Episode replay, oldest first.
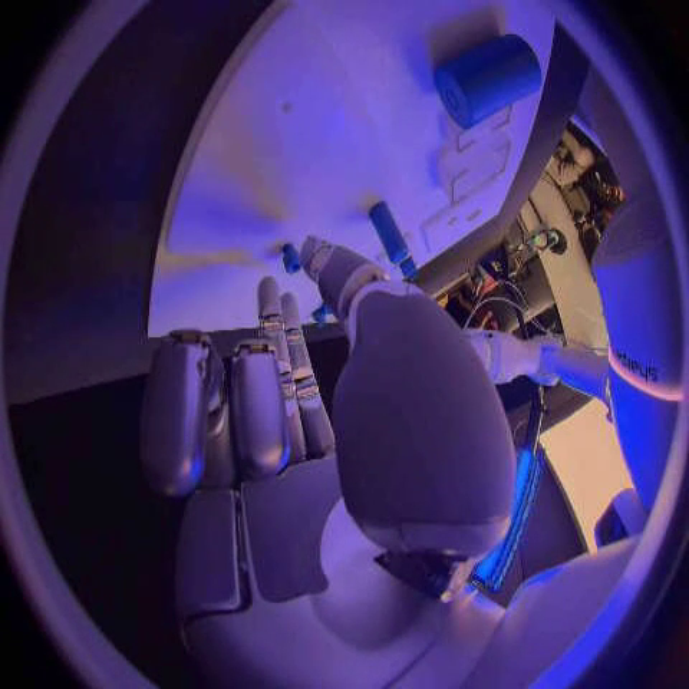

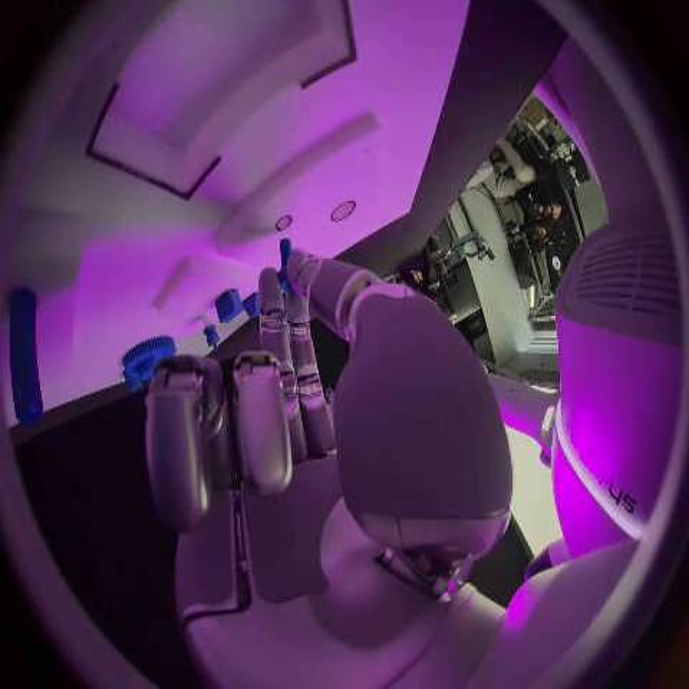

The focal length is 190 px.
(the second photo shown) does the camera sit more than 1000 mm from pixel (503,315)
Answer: yes
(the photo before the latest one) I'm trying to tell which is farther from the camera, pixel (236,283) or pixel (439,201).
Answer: Pixel (439,201) is farther.
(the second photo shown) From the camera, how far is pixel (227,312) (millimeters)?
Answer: Pixel (227,312) sits about 154 mm away.
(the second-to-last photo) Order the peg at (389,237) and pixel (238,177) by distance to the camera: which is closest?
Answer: That would be pixel (238,177).
